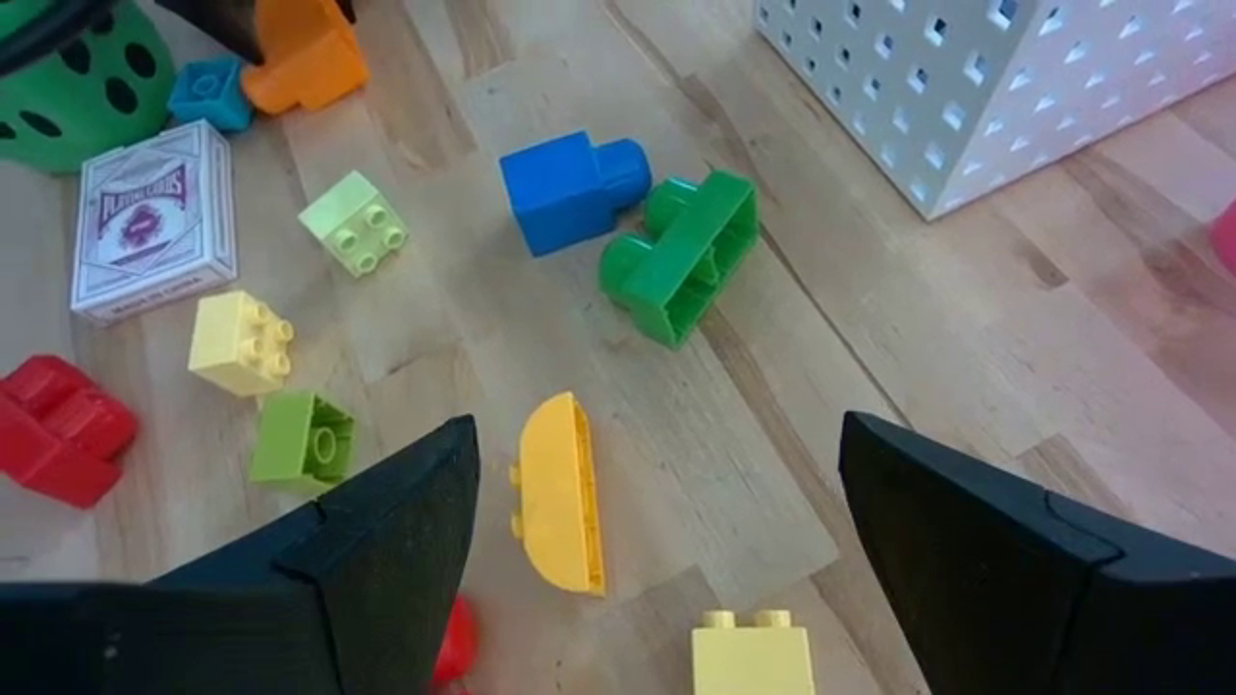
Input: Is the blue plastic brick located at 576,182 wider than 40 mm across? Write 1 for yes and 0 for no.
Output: 1
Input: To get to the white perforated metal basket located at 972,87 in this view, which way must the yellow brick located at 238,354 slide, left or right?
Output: Right
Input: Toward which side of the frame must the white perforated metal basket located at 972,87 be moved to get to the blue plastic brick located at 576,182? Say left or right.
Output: Left
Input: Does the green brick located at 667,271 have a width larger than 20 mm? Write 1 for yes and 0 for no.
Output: 1
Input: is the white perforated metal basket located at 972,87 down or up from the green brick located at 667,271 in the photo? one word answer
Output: Up
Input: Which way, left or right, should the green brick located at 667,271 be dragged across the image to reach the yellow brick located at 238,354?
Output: Left
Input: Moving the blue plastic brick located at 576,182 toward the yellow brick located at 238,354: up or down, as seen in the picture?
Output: Down
